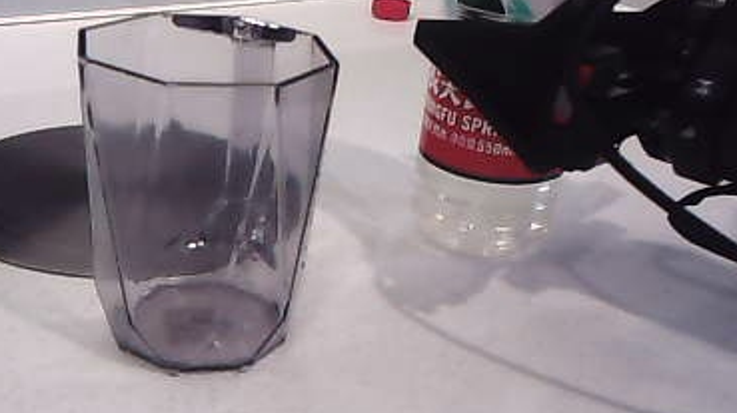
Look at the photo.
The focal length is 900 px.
If you reflected this image in a mirror held along its side edge, would the reflection show the mug at x=206, y=188 to the right or left of the flat black round disc at x=18, y=198?
[1] right
[2] left
=> 2
Swiping on a touchscreen showing this image from the mug at x=206, y=188 straight over to the flat black round disc at x=18, y=198, would the swipe go right or left?
[1] right
[2] left
=> 2
